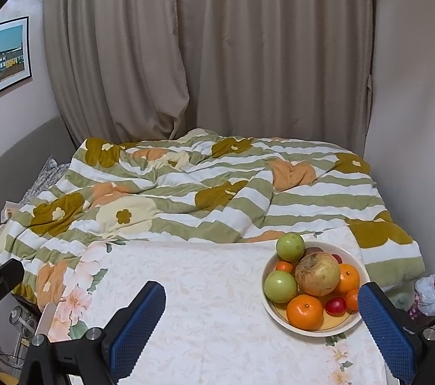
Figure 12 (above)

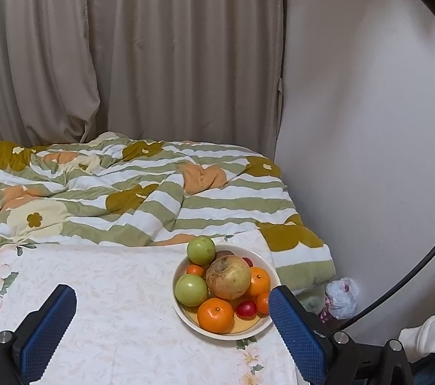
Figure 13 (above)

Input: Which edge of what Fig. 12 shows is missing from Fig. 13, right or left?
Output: Left
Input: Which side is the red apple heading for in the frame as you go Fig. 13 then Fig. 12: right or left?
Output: Right
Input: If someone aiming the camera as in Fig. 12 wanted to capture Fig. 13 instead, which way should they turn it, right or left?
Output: Right
